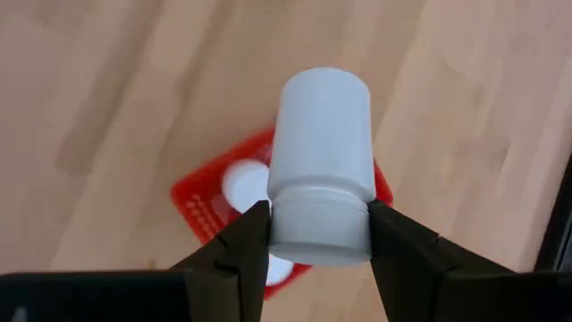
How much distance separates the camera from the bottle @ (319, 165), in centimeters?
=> 9.3 cm
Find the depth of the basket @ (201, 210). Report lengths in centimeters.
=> 21.7 cm
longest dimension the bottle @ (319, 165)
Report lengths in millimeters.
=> 72 mm
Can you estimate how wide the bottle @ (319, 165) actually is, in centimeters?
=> 3.6 cm
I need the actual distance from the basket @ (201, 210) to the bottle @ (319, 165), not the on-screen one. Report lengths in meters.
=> 0.149 m
